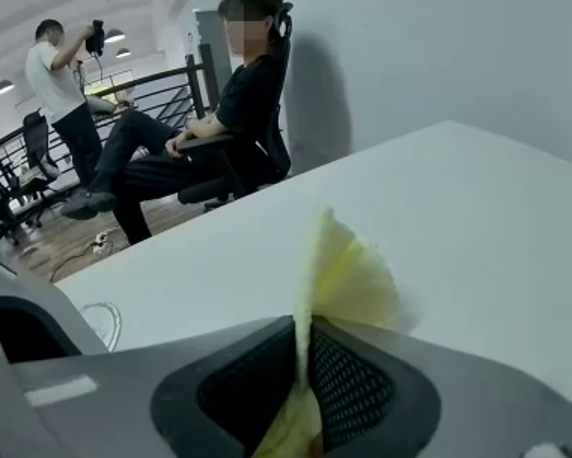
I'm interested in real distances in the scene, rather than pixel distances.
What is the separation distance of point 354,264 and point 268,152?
1029mm

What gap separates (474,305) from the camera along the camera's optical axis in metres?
0.122

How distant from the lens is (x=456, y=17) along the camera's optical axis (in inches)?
14.08

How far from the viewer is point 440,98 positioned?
525 mm

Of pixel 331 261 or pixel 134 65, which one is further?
pixel 134 65

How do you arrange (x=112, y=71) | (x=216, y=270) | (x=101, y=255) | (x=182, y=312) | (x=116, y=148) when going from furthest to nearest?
(x=112, y=71)
(x=101, y=255)
(x=116, y=148)
(x=216, y=270)
(x=182, y=312)

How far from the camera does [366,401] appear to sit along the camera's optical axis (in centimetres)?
6.6

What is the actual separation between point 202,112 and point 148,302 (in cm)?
395.8

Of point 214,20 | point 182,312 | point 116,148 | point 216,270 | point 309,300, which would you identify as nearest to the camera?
point 309,300

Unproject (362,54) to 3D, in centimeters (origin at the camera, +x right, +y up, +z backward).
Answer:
(28.7, 66.7, -70.0)

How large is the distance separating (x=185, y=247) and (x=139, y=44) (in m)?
5.102

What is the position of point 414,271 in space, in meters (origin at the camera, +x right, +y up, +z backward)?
(0.094, -0.033, -0.152)

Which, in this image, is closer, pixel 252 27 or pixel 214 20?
pixel 252 27

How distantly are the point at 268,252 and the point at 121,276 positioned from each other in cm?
13.9

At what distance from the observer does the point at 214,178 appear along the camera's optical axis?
1007mm

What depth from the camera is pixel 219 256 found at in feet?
0.631

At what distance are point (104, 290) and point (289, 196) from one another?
0.205 metres

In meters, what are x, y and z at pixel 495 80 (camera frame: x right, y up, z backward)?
(0.516, 0.356, -0.357)

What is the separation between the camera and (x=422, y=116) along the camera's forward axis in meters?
0.611

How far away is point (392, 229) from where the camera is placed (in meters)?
0.190

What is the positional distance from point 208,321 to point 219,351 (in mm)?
79

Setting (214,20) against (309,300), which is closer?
(309,300)

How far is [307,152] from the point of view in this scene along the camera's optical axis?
1316mm
